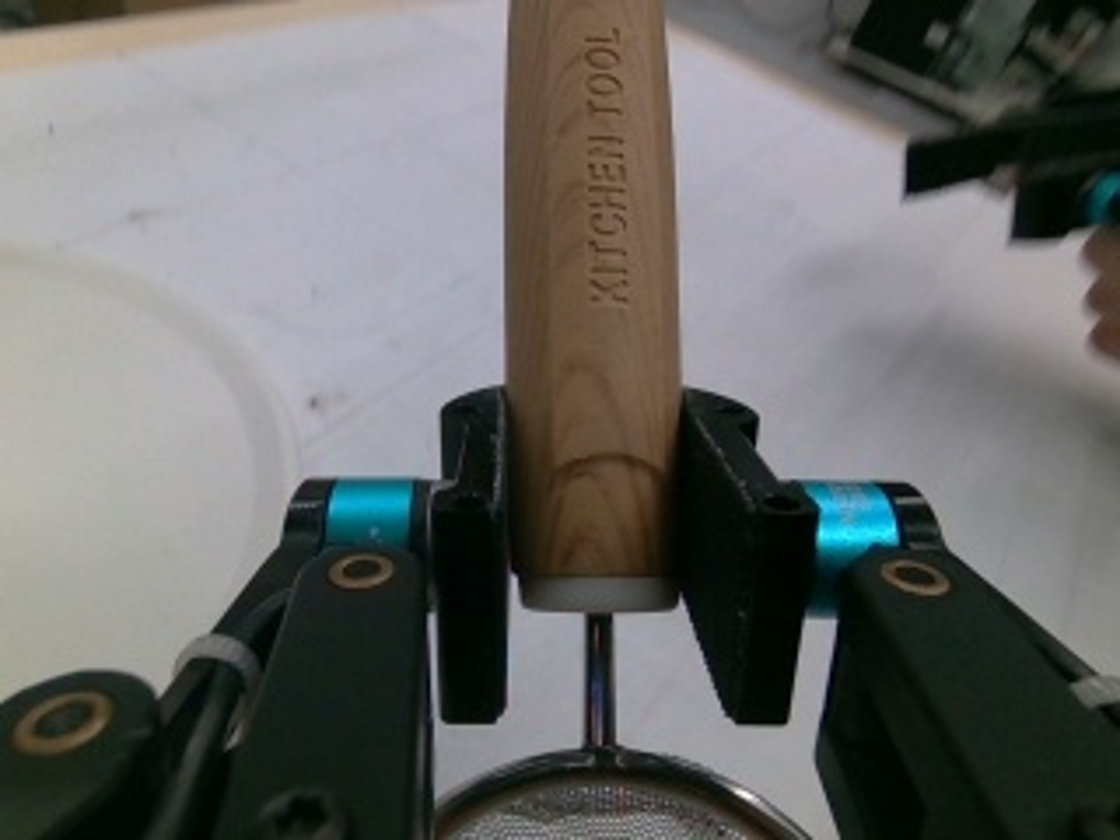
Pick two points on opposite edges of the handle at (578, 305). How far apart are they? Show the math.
Real size ≈ 2.0 cm
Edge pixels: (510, 307), (678, 303)
Size in pixels = √((678 − 510)² + (307 − 303)²) = 168 px
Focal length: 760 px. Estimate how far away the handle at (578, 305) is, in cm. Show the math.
Depth = focal length × real size ÷ size in pixels = 760 × 2.0 ÷ 168 = 9.0 cm
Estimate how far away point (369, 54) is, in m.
0.450
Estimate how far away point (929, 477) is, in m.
0.295
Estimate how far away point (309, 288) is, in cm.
28.7
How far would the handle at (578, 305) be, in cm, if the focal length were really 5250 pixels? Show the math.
Depth = focal length × real size ÷ size in pixels = 5250 × 2.0 ÷ 168 = 62.5 cm
